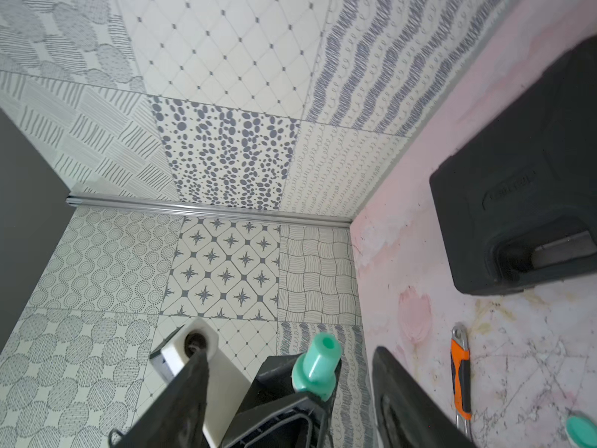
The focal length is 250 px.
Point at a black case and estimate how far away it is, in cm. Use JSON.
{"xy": [548, 178], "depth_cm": 24.8}
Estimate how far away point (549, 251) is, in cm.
29.6
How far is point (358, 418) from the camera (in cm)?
67.6
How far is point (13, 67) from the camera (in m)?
0.48
